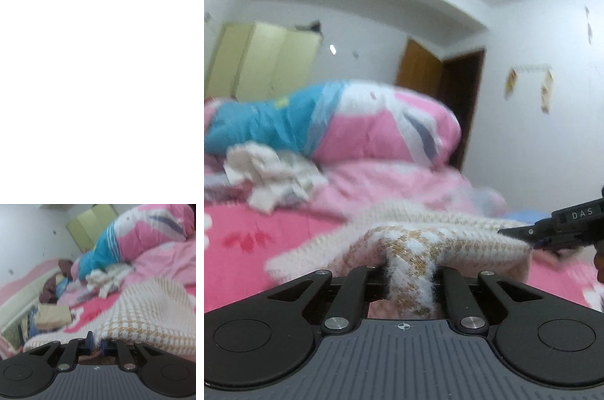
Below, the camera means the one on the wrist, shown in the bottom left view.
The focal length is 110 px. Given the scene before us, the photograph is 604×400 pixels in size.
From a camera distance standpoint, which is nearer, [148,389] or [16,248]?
[148,389]

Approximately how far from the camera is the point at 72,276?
1.118m

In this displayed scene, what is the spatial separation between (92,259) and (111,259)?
0.148 m

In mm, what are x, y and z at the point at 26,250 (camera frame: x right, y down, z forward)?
(-1001, -749, 1218)

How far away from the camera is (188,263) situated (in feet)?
1.208

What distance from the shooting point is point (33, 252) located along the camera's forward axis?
51.35 inches

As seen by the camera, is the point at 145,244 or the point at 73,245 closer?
the point at 145,244

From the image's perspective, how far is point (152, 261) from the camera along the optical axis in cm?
56.0

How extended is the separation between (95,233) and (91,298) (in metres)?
1.673

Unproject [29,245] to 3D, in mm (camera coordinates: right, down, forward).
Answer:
(-1001, -847, 1260)

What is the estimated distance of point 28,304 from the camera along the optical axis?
3.449 feet

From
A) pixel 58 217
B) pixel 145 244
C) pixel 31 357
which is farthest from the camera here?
pixel 58 217

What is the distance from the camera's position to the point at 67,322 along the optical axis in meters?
0.661

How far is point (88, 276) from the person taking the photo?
78.4 cm

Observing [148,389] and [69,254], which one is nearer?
[148,389]

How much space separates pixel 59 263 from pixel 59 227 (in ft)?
4.312

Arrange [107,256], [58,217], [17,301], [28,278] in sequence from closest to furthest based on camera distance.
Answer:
[107,256], [17,301], [28,278], [58,217]

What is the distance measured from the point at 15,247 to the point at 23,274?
1.485 feet

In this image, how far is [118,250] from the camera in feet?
2.218

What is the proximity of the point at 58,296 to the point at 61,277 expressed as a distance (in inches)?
11.09

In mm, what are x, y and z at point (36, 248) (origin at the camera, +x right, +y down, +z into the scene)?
(-923, -812, 1351)

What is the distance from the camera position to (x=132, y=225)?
1.795 ft

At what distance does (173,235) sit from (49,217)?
7.544ft
